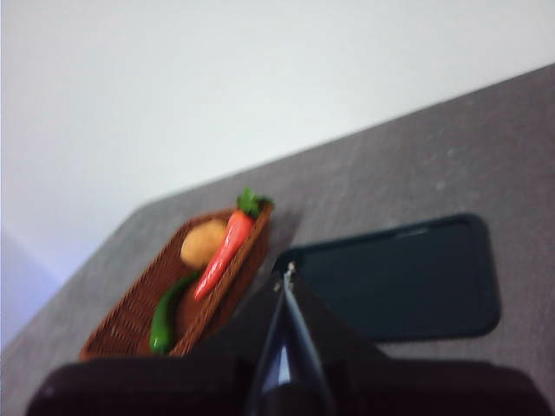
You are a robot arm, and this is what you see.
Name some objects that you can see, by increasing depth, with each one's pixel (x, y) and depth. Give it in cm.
- green chili pepper: [161, 338], 48.0 cm
- brown wicker basket: [125, 331], 54.6 cm
- red chili pepper: [241, 222], 56.3 cm
- brown potato: [201, 243], 58.9 cm

